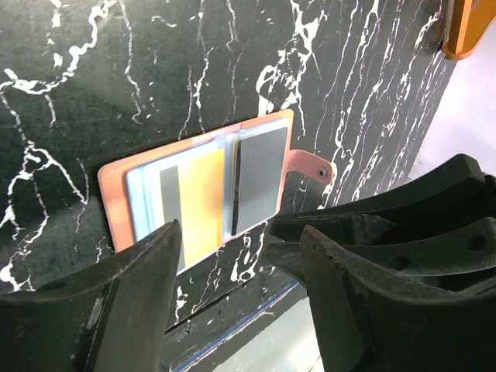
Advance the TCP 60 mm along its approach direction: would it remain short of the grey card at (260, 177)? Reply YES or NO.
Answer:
YES.
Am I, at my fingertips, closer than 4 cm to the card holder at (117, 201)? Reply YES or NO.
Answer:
NO.
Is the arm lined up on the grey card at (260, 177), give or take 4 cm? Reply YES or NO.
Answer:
NO.
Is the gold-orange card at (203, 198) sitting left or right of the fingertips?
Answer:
Left.
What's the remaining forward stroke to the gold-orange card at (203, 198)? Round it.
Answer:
2 in.
